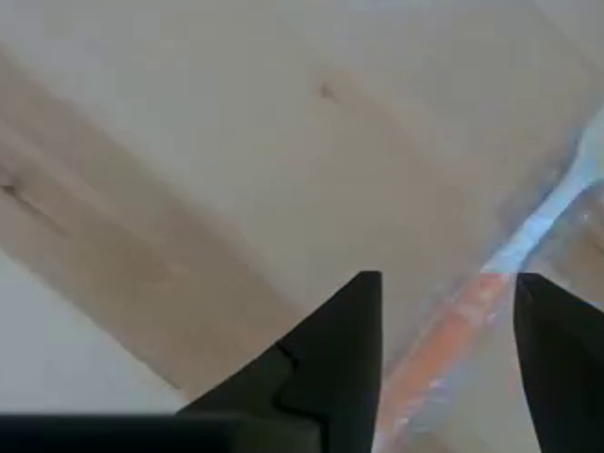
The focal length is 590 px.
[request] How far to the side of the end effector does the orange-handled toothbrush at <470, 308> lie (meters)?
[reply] Right by 0.010 m
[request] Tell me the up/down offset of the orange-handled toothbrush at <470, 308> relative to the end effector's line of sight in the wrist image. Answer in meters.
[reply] Down by 0.027 m
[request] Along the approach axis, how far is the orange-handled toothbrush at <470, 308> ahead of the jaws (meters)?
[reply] 0.040 m
